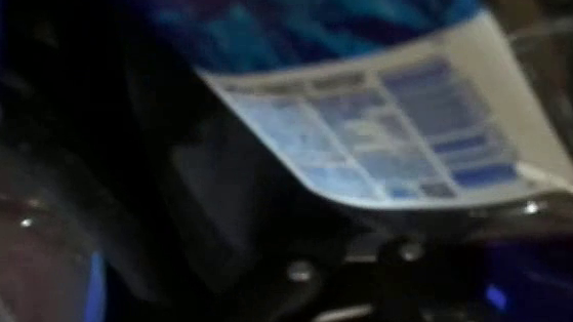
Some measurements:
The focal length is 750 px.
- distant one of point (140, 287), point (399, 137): point (140, 287)
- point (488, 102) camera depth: 0.084 m
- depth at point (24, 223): 0.128 m
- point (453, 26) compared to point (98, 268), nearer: point (453, 26)
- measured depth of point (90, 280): 0.138 m
